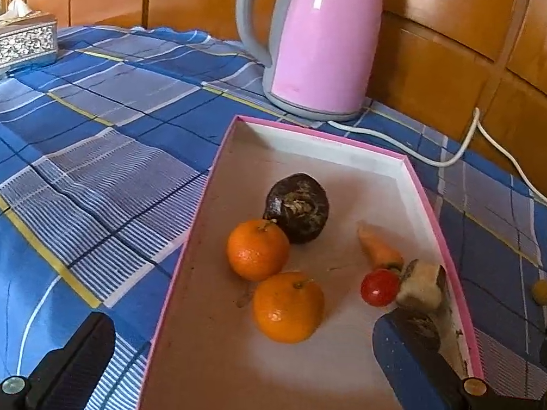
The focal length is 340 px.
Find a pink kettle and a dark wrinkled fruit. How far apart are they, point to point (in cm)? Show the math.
Pink kettle: pixel (316, 59), depth ≈ 36.5 cm
Dark wrinkled fruit: pixel (298, 204), depth ≈ 22.6 cm
Difference across the image ≈ 19.1 cm
Depth difference = 36.5 - 22.6 = 13.9 cm
Straight-line distance = sqrt(difference across the image^2 + depth difference^2) = sqrt(19.1^2 + 13.9^2) = 23.6 cm
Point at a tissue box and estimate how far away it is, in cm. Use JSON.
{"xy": [2, 47], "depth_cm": 40.4}
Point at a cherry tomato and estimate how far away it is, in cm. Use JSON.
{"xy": [380, 287], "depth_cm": 20.1}
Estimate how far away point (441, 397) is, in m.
0.062
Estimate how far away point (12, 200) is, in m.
0.237
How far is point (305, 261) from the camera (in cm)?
23.4
